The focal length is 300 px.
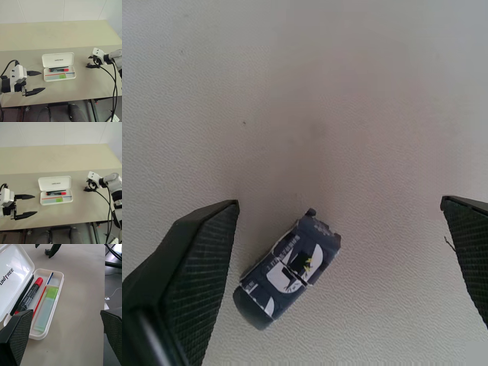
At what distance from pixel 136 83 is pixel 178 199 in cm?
4.5

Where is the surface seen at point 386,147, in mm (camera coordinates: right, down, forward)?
(33, -14, 121)

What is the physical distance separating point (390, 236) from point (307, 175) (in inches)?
1.49

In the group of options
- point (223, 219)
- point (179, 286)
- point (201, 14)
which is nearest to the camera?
point (179, 286)

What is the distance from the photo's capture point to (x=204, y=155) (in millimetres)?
108

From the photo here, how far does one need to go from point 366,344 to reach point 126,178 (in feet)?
0.325

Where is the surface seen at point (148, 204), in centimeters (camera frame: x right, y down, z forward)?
(-5.2, 0.7, 10.2)

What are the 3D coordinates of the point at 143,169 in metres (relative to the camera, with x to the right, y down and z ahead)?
(-0.055, -0.005, 0.104)

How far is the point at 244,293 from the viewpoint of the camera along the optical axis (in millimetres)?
92

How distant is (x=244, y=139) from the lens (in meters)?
0.112

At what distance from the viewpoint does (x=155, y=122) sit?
10.8 cm

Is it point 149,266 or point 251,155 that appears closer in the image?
point 149,266

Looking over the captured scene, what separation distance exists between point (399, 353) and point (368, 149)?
74 mm

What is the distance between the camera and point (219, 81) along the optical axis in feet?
0.376

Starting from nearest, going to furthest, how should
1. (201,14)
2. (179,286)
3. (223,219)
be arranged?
1. (179,286)
2. (223,219)
3. (201,14)

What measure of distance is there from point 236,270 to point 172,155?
0.046 meters

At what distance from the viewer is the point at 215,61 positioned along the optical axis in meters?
0.116

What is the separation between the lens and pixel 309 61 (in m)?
0.123

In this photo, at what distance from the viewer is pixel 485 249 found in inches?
2.95

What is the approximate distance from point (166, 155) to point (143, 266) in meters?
0.052

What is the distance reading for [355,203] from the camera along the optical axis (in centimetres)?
11.4

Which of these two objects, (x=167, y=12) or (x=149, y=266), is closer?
(x=149, y=266)

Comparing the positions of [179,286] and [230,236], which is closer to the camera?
[179,286]
